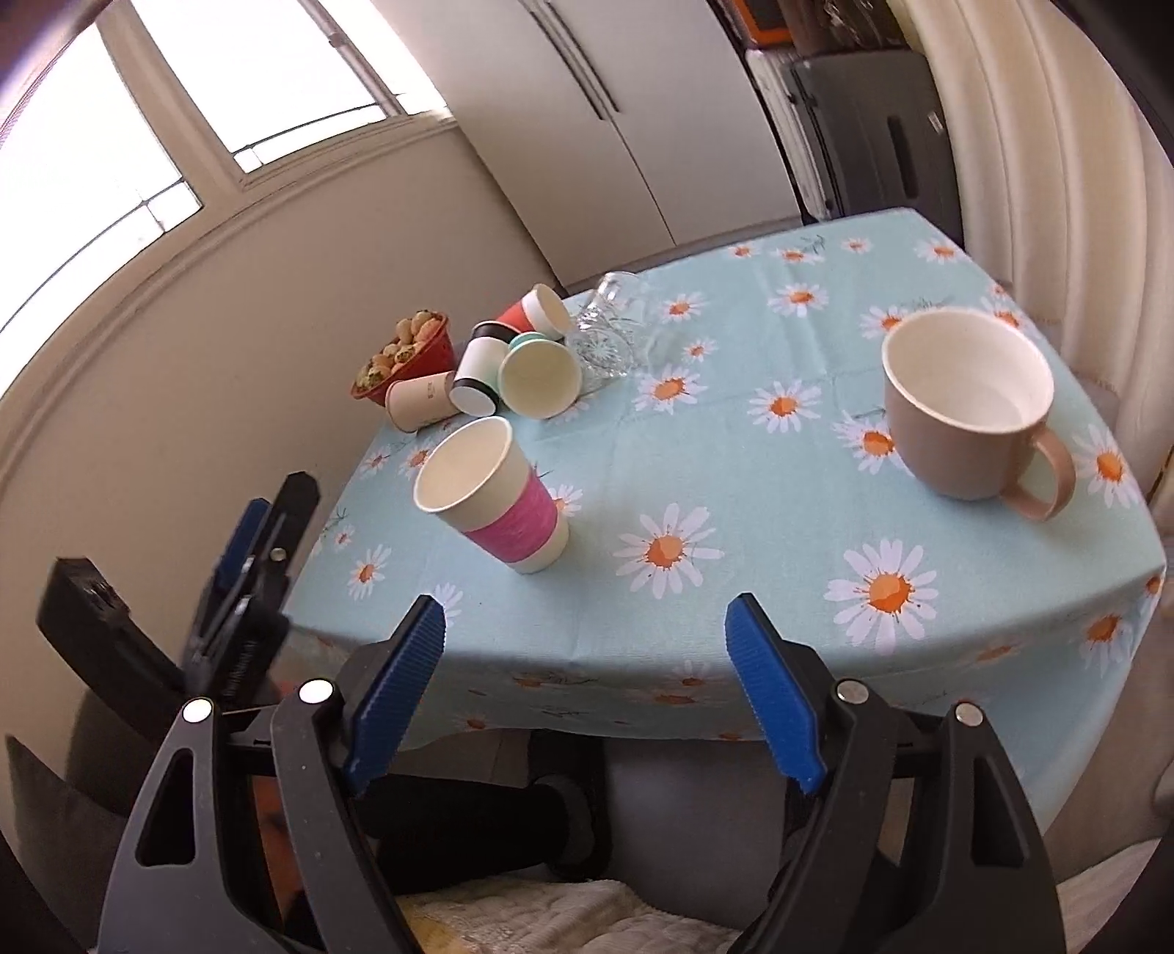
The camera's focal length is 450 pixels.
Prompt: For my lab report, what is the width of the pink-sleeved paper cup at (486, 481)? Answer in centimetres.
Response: Approximately 5.9 cm.

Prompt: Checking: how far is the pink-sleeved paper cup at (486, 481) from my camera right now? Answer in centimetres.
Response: Approximately 24.1 cm.

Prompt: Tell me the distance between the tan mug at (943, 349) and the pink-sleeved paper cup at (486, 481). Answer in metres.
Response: Approximately 0.271 m.

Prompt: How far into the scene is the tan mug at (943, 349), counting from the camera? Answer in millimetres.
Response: Approximately 183 mm.

